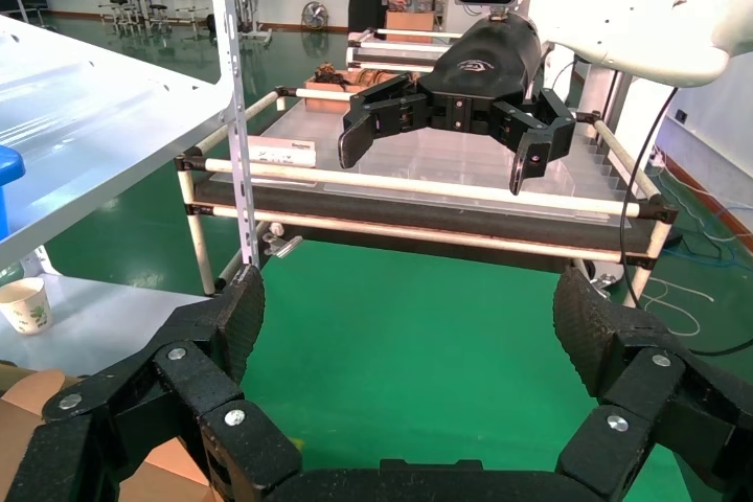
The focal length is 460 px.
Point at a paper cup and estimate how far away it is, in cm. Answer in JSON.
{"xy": [21, 302], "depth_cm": 72.1}
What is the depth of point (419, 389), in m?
0.575
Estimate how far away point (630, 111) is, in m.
1.712
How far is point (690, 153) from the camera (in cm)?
291.6
